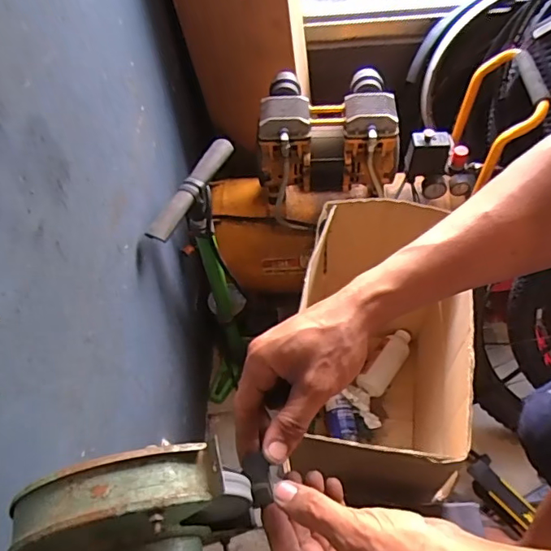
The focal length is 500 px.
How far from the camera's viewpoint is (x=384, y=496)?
2.788 feet

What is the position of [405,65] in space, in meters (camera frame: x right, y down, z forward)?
(0.329, -0.530, 1.254)

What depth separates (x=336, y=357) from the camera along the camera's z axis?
0.358 meters

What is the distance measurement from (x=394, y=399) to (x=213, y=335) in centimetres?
48.8

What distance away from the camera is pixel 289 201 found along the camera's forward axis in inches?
46.18

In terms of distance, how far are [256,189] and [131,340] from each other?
60.2cm

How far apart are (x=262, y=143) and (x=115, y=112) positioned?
14.22 inches

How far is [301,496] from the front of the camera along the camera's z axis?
33.7cm

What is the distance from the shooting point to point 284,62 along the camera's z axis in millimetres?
1149

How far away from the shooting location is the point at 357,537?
309mm

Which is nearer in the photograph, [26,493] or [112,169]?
[26,493]

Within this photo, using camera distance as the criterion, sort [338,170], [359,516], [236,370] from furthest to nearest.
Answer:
[236,370]
[338,170]
[359,516]

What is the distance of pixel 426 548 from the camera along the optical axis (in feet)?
0.984

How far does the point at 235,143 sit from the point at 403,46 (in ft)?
1.592

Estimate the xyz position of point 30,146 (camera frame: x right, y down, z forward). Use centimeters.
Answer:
(-22.7, -11.9, 46.0)

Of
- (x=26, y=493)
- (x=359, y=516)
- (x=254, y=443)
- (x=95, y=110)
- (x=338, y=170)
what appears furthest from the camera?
(x=338, y=170)

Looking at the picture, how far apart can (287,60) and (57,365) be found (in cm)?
90.8

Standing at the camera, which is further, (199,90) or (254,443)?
(199,90)

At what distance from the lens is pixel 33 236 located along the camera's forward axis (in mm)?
460

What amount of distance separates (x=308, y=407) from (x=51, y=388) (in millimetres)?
275

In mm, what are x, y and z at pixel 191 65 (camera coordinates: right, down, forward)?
(-184, -458, 1084)

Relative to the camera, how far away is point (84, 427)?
21.49 inches
